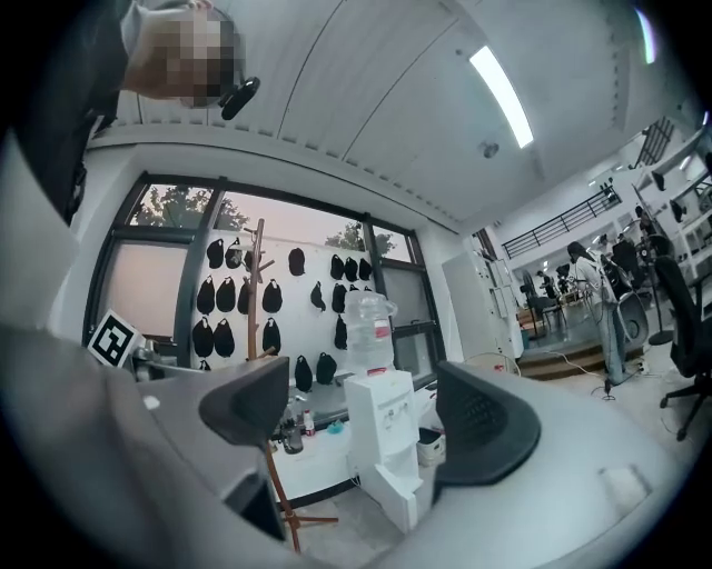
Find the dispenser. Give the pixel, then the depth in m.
(385,427), 0.70 m
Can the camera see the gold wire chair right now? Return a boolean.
false
